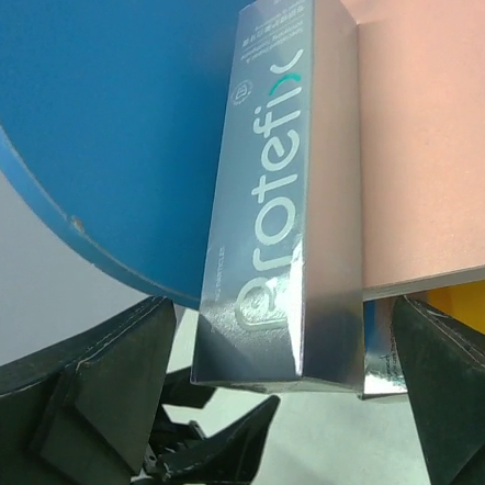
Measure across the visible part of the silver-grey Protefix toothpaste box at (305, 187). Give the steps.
Physical size ≈ 5.7 cm
Opposite edges: (216, 187), (360, 187)
Size in pixels = 360 − 216 = 144 px
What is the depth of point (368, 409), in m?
0.555
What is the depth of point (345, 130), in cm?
17.4
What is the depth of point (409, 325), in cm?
13.3
